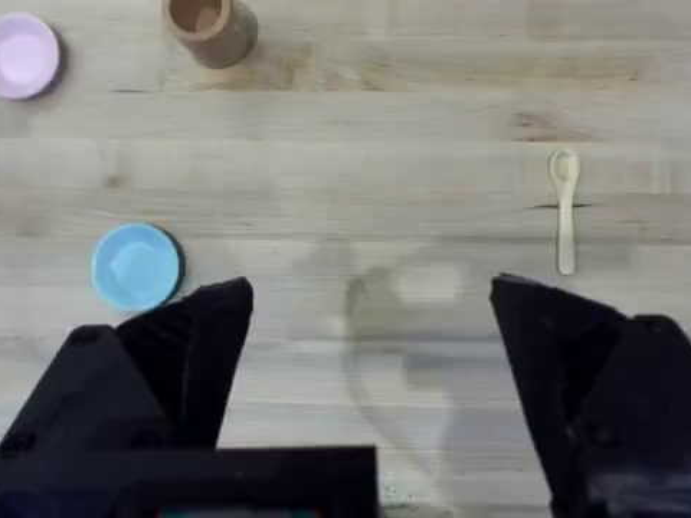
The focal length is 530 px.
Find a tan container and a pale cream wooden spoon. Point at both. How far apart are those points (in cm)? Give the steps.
Tan container: at (212, 26), depth ≈ 45.8 cm
Pale cream wooden spoon: at (565, 158), depth ≈ 46.8 cm
Gap across the image ≈ 33.1 cm
Depth gap = 46.8 − 45.8 = 1.0 cm
Total distance = √(gap across the image² + depth gap²) = √(33.1² + 1.0²) = 33.1 cm
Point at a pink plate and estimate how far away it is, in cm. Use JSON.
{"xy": [17, 52], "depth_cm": 48.6}
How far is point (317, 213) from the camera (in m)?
0.47
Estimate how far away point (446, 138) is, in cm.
47.3
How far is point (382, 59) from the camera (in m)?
0.48
